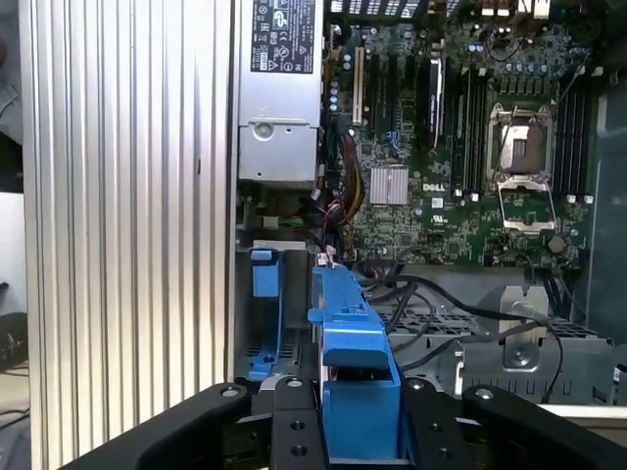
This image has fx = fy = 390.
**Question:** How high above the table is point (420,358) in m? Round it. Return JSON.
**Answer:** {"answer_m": 0.10}

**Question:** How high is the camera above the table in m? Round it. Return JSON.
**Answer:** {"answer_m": 0.49}

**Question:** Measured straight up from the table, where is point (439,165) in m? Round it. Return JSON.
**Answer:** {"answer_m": 0.02}

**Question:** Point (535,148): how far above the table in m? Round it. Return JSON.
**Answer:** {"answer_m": 0.02}

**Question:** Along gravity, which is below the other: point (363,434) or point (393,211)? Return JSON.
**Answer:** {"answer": "point (393,211)"}

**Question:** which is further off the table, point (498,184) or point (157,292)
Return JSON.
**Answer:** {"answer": "point (498,184)"}

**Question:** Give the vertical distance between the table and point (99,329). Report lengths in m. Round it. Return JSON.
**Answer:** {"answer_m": 0.00}

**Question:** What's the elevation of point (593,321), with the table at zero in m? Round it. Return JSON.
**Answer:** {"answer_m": 0.03}

